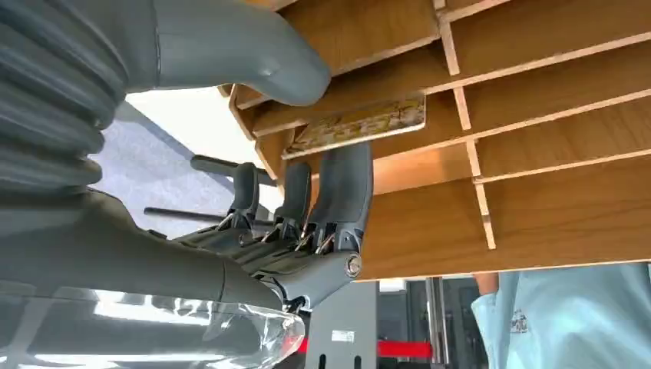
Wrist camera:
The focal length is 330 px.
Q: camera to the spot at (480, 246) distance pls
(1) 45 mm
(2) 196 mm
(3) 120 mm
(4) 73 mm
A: 2
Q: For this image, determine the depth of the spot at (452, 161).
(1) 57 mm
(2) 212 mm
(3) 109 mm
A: 2
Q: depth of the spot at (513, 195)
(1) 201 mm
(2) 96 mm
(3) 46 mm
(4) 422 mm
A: 1
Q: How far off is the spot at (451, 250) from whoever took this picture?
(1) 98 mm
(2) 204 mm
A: 2
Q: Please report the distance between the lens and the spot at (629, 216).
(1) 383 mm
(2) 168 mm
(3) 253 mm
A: 2
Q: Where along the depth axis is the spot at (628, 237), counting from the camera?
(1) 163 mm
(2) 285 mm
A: 1
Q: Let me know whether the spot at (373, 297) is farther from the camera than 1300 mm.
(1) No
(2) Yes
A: 1
